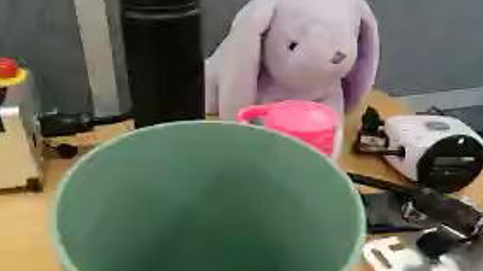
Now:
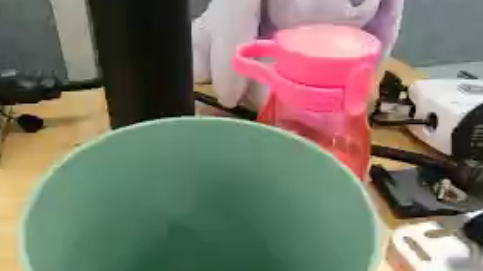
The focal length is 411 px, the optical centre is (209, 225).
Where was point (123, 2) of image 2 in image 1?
[153, 71]
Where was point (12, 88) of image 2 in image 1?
[55, 124]
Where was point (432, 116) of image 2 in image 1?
[401, 148]
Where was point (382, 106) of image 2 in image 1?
[362, 138]
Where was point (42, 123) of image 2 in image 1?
[76, 150]
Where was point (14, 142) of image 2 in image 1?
[54, 167]
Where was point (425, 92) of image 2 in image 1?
[397, 127]
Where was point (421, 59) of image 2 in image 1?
[404, 88]
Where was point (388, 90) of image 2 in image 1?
[369, 124]
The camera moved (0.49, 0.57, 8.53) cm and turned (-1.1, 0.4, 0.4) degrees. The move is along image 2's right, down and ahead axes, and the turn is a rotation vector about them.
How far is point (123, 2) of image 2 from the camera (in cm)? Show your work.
In image 1: (153, 71)
Lens distortion: small
Without the rotation = (153, 71) rotated by (1.1, -0.4, -0.4) degrees = (149, 62)
Shift in y = 62 − 2 = 60 px
Pixels from centre = 62 − 225 = -163 px
Depth = (focal length × move down − pixels from centre × move ahead) / shift = (411 × 0.57 − (-163) × 8.53) / 60 = (234.27 − (-1390.39)) / 60 = 1624.66 / 60 = 27.1 cm
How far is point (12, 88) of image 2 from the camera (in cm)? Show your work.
In image 1: (55, 124)
Lens distortion: small
Without the rotation = (55, 124) rotated by (1.1, -0.4, -0.4) degrees = (50, 116)
Shift in x = 50 − 12 = 38 px
Pixels from centre = 50 − 209 = -159 px
Depth = (focal length × move right − pixels from centre × move ahead) / shift = (411 × 0.49 − (-159) × 8.53) / 38 = (201.39 − (-1356.27)) / 38 = 1557.66 / 38 = 41.0 cm
